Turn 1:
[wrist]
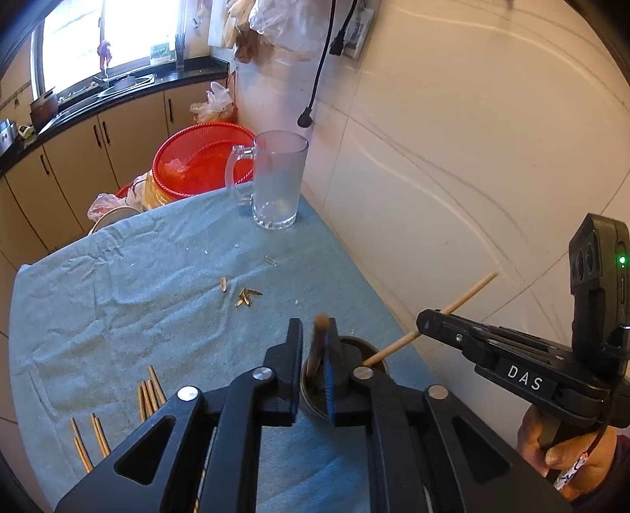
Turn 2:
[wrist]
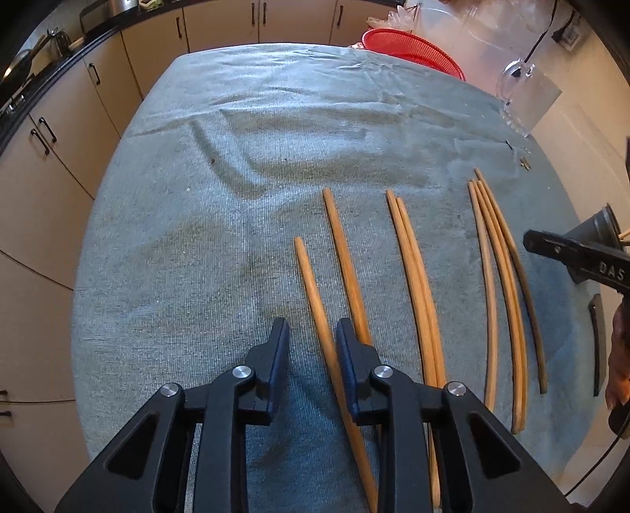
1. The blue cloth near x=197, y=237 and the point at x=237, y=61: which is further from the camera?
the point at x=237, y=61
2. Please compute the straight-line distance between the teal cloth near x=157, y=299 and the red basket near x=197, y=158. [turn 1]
62.8 centimeters
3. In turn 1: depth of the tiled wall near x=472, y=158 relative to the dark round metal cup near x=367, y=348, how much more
4.6 centimeters
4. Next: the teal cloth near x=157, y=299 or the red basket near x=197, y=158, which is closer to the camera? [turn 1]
the teal cloth
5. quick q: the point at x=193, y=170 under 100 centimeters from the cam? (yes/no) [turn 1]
yes
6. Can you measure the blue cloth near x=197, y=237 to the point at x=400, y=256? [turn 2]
13.1 centimeters
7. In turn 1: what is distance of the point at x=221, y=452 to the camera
4.3 centimeters
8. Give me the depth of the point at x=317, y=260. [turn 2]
14.4 centimeters
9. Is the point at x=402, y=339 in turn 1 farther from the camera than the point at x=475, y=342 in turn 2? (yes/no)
yes
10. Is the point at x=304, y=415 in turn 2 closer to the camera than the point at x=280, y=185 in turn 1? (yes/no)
yes
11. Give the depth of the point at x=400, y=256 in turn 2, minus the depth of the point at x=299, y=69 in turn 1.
-33.1 centimeters
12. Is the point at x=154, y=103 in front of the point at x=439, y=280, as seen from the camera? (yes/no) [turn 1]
no
